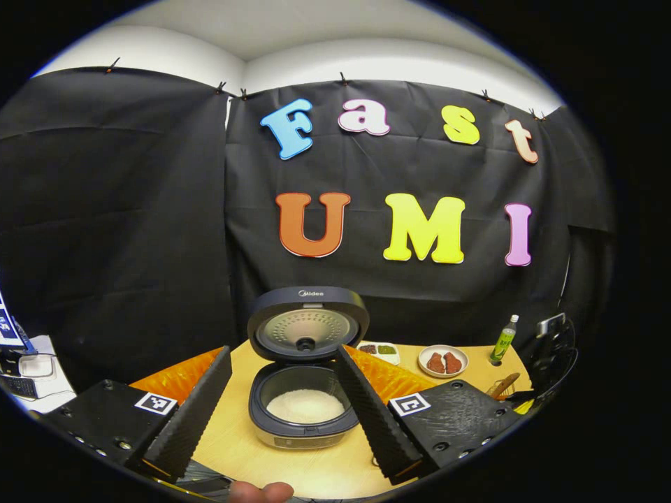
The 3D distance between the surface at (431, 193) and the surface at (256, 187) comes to 75.9 centimetres.
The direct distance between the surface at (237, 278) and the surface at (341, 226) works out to 57.0 centimetres.
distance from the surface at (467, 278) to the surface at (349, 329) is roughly 63.8 centimetres
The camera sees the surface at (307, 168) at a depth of 89.9 centimetres.
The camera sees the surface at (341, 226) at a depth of 90.6 centimetres.
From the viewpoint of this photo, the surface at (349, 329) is 39.6 centimetres away.
